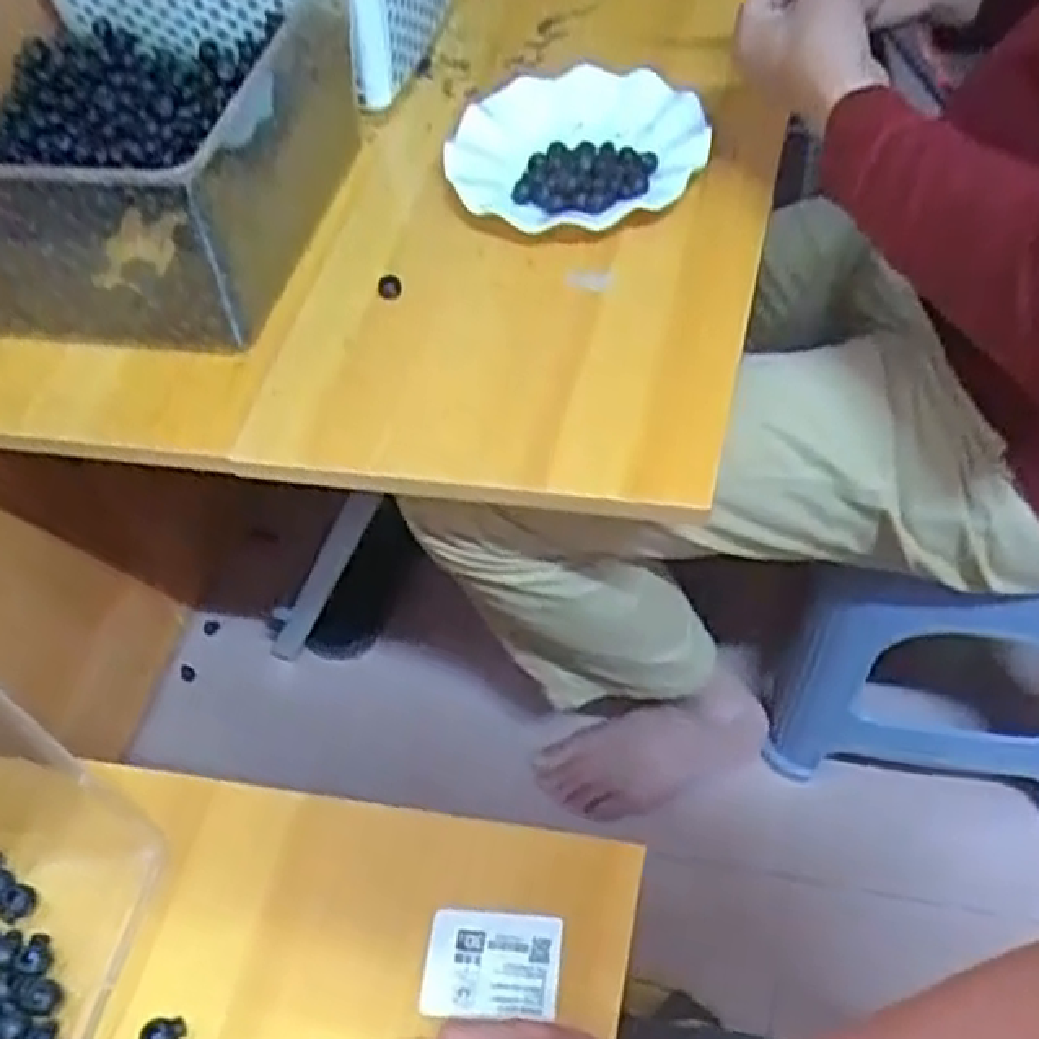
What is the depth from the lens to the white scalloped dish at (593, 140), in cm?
77.6
